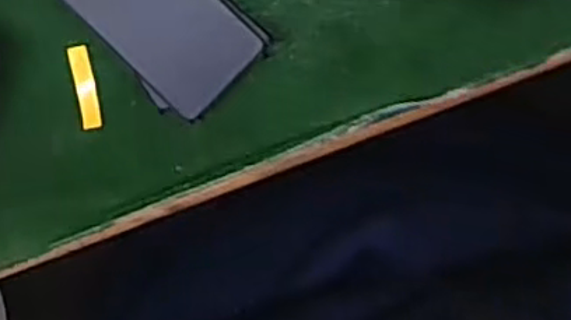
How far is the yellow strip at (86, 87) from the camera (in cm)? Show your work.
Edges: (76, 45), (94, 129)
Physical size ≈ 3.1 cm
Apparent size = √((94 − 76)² + (129 − 45)²) = 86 px
Focal length ≈ 870 px
Distance = focal length × physical size ÷ apparent size = 870 × 3.1 ÷ 86 = 31.4 cm
